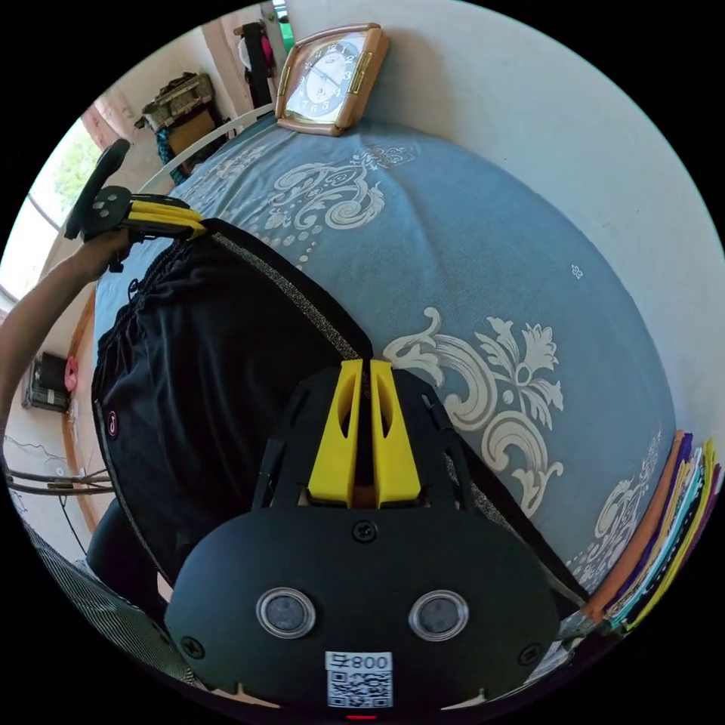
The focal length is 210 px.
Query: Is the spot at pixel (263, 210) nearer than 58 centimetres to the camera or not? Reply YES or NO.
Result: YES.
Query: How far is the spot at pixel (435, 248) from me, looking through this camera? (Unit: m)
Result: Close to 0.250 metres.
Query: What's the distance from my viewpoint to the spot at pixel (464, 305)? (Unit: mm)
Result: Depth: 231 millimetres.
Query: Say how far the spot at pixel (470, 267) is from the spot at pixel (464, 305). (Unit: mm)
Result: Approximately 61 millimetres.
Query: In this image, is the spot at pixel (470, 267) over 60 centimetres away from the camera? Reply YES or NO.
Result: NO.
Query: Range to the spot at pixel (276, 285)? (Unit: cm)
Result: I'd estimate 24.0 centimetres.
